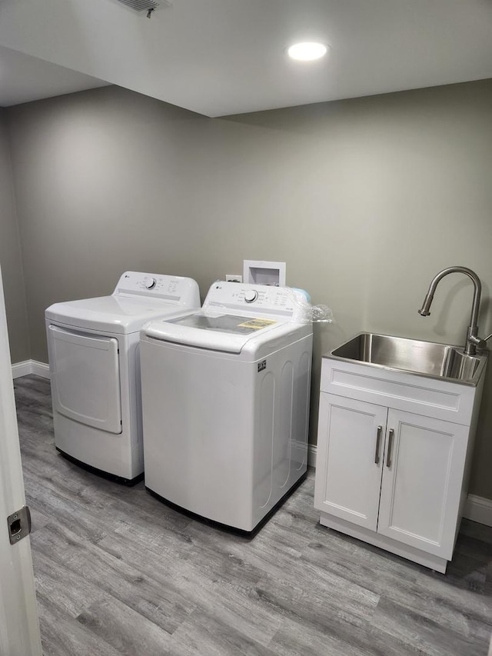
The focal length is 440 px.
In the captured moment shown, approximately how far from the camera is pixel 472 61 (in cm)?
173

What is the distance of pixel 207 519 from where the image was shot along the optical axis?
2.20 meters

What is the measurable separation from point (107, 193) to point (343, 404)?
8.03 feet

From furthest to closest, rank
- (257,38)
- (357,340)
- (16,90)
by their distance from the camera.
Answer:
1. (16,90)
2. (357,340)
3. (257,38)

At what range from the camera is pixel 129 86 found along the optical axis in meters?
2.11

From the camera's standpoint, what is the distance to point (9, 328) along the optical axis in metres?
4.00

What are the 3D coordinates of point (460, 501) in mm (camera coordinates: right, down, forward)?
(886, 716, 1813)

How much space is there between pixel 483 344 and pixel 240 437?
120 cm

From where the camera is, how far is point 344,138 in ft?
7.62

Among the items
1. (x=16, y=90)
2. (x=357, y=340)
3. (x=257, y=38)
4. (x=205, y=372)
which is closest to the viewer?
(x=257, y=38)

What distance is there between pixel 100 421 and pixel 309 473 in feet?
4.24

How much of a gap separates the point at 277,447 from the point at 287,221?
129cm

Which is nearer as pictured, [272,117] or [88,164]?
[272,117]

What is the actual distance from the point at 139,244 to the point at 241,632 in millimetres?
2516

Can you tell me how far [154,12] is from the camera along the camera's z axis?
1362 mm

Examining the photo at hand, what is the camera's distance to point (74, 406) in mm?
2576

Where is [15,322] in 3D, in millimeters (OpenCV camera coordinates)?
(-2156, -50, 4105)

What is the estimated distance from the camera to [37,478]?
8.48 ft

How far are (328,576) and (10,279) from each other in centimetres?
361

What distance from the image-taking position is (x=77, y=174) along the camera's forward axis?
349cm

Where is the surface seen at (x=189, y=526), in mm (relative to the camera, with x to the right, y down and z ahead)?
(-282, 991, 2189)

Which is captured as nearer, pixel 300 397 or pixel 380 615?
pixel 380 615

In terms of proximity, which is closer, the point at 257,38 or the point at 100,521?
the point at 257,38
